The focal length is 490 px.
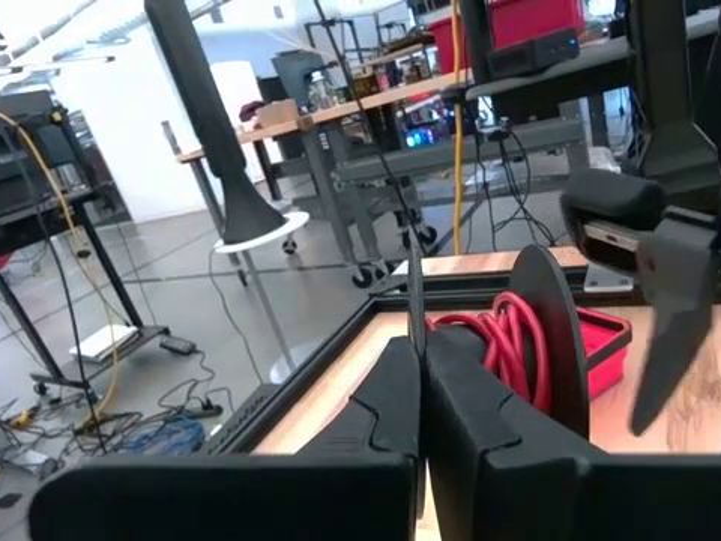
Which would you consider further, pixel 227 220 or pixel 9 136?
pixel 9 136

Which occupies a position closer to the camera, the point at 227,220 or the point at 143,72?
the point at 227,220

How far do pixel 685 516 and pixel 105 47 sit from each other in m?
6.184

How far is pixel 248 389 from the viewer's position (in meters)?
2.096

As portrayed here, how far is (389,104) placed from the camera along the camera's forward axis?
2.553m

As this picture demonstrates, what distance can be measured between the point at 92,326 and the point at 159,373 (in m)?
0.785

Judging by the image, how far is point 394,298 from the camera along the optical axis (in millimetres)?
684

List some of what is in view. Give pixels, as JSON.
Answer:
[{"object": "small black spool", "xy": [549, 338]}]

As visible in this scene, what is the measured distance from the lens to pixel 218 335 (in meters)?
2.742

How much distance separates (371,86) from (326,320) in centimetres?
119.0

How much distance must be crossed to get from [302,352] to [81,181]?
4.646ft

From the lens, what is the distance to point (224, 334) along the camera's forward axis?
2744 mm

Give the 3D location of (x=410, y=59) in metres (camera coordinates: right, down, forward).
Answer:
(0.238, -0.996, 2.296)

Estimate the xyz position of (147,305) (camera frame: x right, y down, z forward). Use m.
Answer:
(-1.509, 0.252, 3.485)

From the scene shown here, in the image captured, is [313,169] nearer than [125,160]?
Yes

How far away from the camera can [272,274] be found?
137.72 inches

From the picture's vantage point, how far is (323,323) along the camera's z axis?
8.186ft

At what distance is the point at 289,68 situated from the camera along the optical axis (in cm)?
358.2
